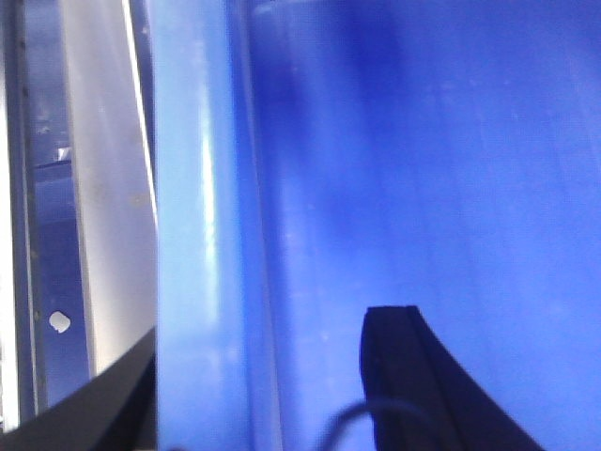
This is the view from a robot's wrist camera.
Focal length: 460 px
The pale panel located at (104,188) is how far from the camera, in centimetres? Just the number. 23.7
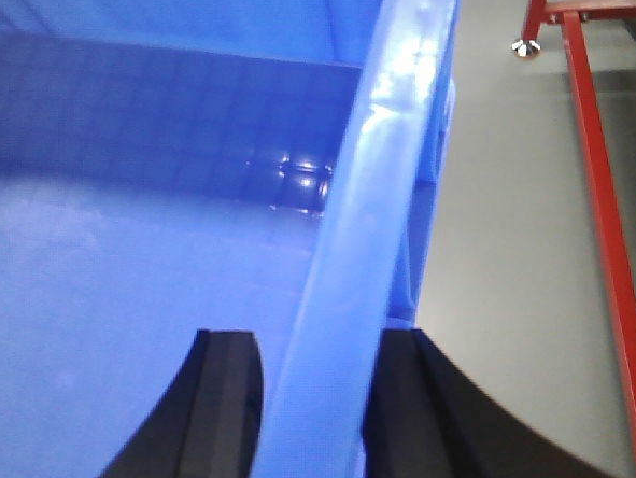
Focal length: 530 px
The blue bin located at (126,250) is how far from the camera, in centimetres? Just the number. 28.4
